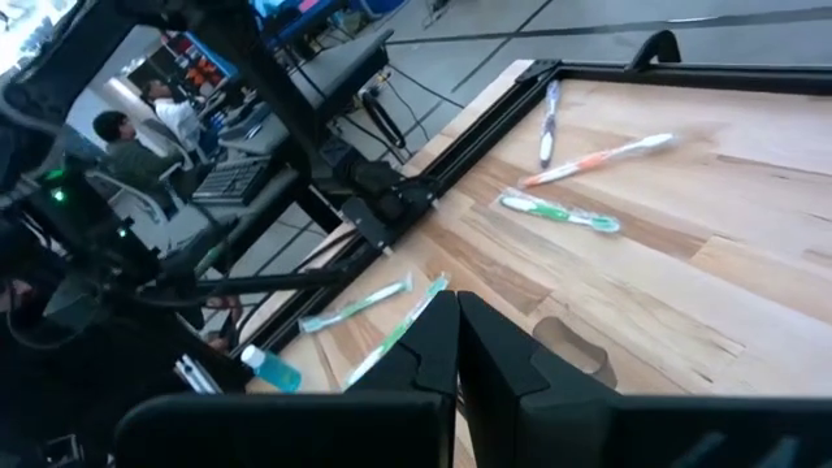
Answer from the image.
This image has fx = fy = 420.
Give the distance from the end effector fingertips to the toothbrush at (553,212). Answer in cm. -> 44 centimeters
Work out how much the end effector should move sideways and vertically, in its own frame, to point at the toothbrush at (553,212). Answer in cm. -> right by 16 centimeters, then down by 10 centimeters
